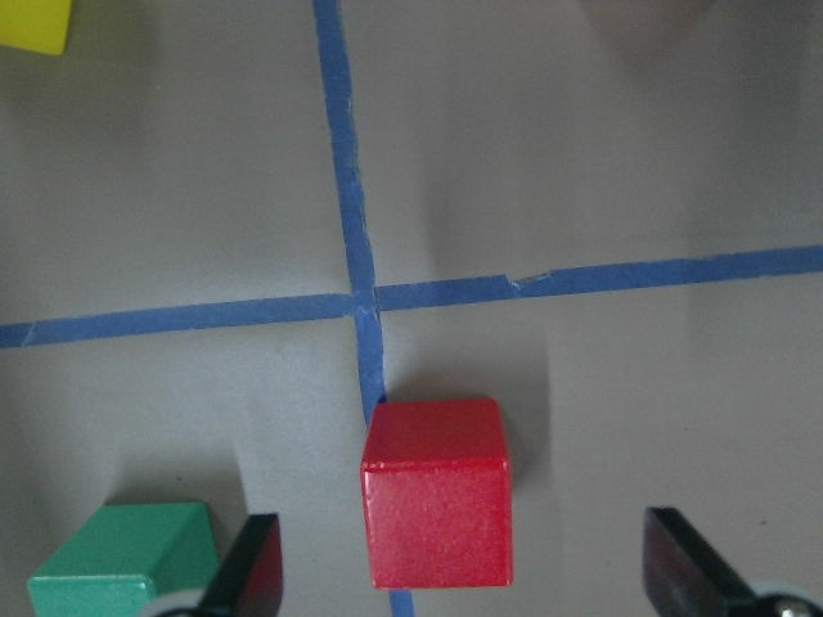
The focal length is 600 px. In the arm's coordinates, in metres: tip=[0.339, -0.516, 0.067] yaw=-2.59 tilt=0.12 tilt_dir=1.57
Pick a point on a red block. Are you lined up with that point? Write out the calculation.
Red block: pixel (435, 478)
Spot straight below the gripper: (457, 464)
Offset right in the picture: about -0.007 m
Offset up in the picture: about -0.005 m
Picture right, in the arm's axes = (cos(yaw), sin(yaw)) = (cos(-2.59), sin(-2.59)) = (-0.852, -0.524)
Picture up, in the arm's axes = (-sin(yaw), cos(yaw)) = (0.524, -0.852)
Move = offset right * picture right + offset up * picture up = -0.007 * (-0.852, -0.524) + (-0.005) * (0.524, -0.852) = (0.003, 0.008) m
Goal = tip + move = (0.339, -0.516) + (0.003, 0.008) = (0.342, -0.508) m
Length of the move = sqrt(0.003^2 + 0.008^2) = 0.009 m
Lined up (within 0.02 m)? 0.009 < 0.02, so yes
